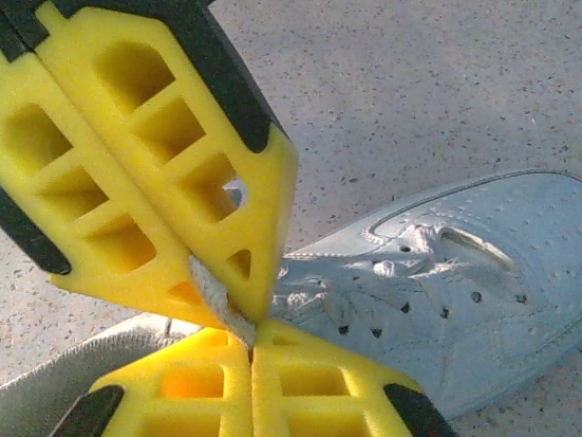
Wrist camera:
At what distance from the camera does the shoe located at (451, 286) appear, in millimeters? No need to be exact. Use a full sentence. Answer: The picture puts the shoe located at (451, 286) at a depth of 136 millimeters.
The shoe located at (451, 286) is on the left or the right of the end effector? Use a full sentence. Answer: Relative to my fingers, the shoe located at (451, 286) is on my right.
